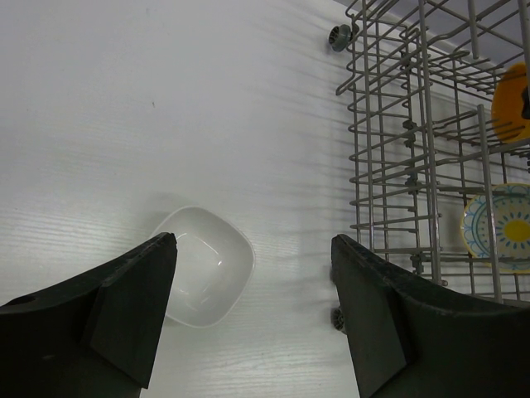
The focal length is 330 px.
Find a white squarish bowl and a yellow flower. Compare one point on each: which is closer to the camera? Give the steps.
White squarish bowl: pixel (203, 265), depth: about 34.3 cm
Yellow flower: pixel (505, 228), depth: about 47.0 cm
Comparison: 34.3 < 47.0
Answer: white squarish bowl
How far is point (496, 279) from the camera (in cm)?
24.0
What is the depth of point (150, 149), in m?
0.347
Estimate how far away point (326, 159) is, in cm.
43.7
